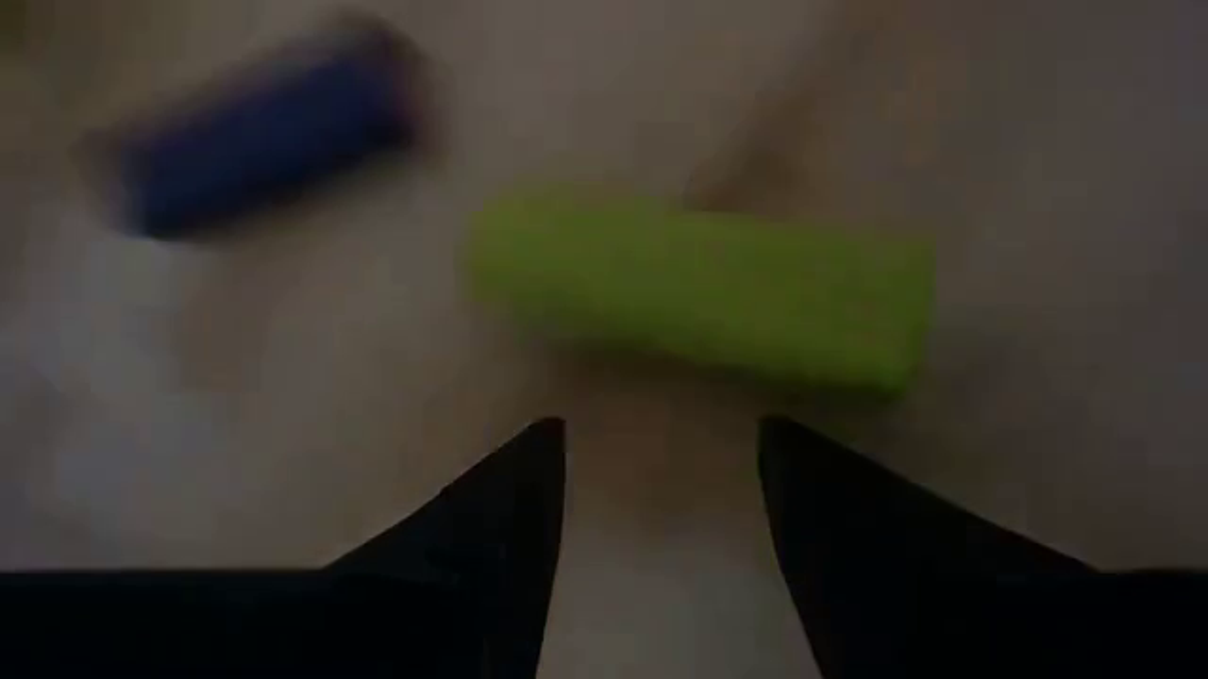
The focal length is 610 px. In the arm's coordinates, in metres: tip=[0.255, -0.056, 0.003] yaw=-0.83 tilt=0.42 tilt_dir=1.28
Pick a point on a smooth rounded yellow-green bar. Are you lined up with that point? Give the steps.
Smooth rounded yellow-green bar: at (708, 289)
Spot straight below the gripper: (672, 442)
Gap right in the image: about 0.009 m
Gap up in the image: about 0.027 m
Image right, in the arm's axes = (cos(yaw), sin(yaw)) = (cos(-0.83), sin(-0.83)) = (0.675, -0.738)
Image up, in the arm's axes = (-sin(yaw), cos(yaw)) = (0.738, 0.675)
Move = gap right * image right + gap up * image up = 0.009 * (0.675, -0.738) + 0.027 * (0.738, 0.675) = (0.026, 0.012) m
New position = tip + move = (0.255, -0.056) + (0.026, 0.012) = (0.281, -0.044) m
Distance to move = sqrt(0.026^2 + 0.012^2) = 0.029 m
Lined up (within 0.02 m)? 0.029 >= 0.02, so no
